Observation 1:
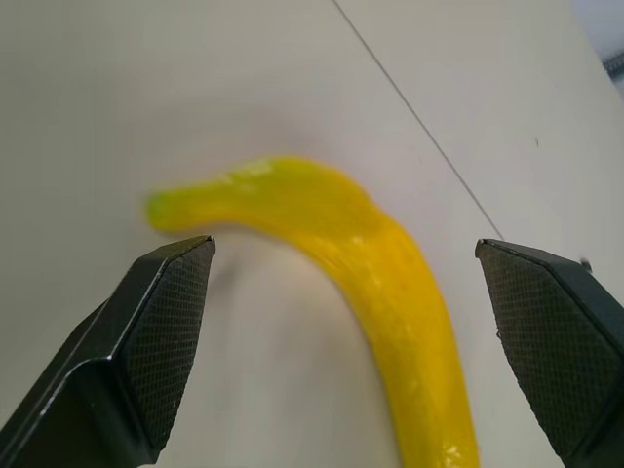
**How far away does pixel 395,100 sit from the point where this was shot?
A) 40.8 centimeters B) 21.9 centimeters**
B

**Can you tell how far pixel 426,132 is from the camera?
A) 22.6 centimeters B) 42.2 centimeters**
A

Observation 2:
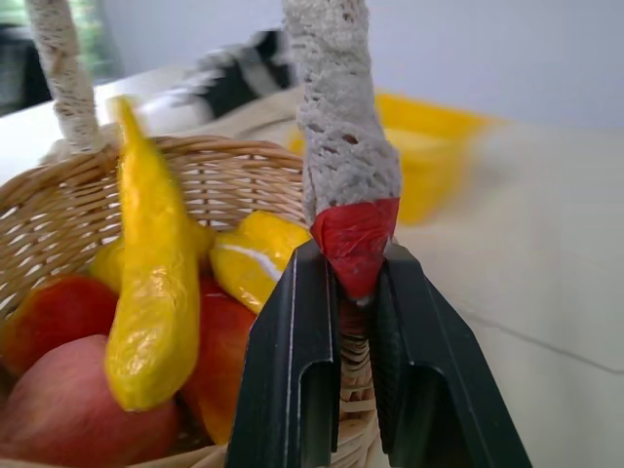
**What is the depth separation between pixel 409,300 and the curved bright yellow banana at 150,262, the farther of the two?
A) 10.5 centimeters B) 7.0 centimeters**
A

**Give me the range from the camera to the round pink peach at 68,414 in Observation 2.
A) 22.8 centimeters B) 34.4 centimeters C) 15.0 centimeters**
C

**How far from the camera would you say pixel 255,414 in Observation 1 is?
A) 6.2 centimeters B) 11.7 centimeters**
B

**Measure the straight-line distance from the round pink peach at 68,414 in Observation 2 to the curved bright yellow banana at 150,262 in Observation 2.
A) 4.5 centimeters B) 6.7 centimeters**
B

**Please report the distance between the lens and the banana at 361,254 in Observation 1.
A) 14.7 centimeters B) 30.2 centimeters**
A

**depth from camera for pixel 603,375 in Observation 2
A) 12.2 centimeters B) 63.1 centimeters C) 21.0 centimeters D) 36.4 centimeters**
C

